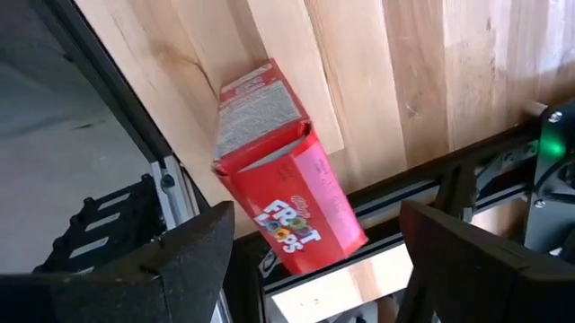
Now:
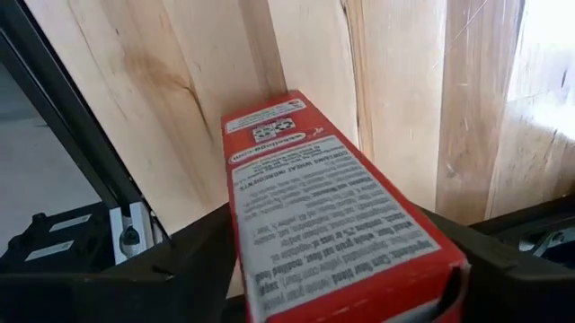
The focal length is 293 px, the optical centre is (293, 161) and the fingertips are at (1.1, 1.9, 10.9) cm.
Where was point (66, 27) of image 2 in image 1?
[110, 30]
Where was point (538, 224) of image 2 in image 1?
[490, 148]
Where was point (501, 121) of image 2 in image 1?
[444, 64]
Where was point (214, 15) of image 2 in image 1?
[208, 7]
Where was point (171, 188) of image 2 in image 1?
[193, 142]
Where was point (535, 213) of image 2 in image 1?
[489, 140]
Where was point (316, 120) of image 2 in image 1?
[274, 74]
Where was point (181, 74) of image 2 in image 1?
[190, 54]
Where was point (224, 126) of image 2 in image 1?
[221, 88]
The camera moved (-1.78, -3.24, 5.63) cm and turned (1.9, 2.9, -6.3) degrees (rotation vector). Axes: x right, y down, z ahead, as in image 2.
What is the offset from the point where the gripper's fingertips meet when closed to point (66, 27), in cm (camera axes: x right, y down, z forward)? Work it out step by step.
Same point in image 1: (110, 30)
Lens distortion: small
Without the rotation = (110, 30) rotated by (-1.9, -2.9, 6.3) degrees = (107, 17)
Shift in x = 107 - 66 = 41 px
Pixels from centre = 107 - 293 = -186 px
Depth = (focal length · move right - pixels from centre · move ahead) / shift = (293 · (-1.78) - (-186) · 5.63) / 41 = (-521.54 - (-1047.18)) / 41 = 525.64 / 41 = 12.8 cm
Right of the camera ≈ -10.1 cm
Down from the camera ≈ -6.0 cm
From the fingertips = (right, down, depth) - fingertips = (-10.1, -6.0, 12.8) - (1.1, 1.9, 10.9) = (-11.2, -7.9, 1.9) cm
If I closed now, would that point be between the fingertips? no
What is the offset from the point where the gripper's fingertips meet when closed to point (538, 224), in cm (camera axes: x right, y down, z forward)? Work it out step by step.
Same point in image 1: (490, 148)
Lens distortion: small
Without the rotation = (490, 148) rotated by (-1.9, -2.9, 6.3) degrees = (469, 178)
Shift in x = 469 - 538 = -69 px
Pixels from centre = 469 - 293 = 176 px
Depth = (focal length · move right - pixels from centre · move ahead) / shift = (293 · (-1.78) - 176 · 5.63) / (-69) = (-521.54 - 990.88) / (-69) = -1512.42 / (-69) = 21.9 cm
Right of the camera ≈ 18.6 cm
Down from the camera ≈ 4.8 cm
From the fingertips = (right, down, depth) - fingertips = (18.6, 4.8, 21.9) - (1.1, 1.9, 10.9) = (17.5, 2.9, 11.0) cm
If I closed now, would that point be between the fingertips? no
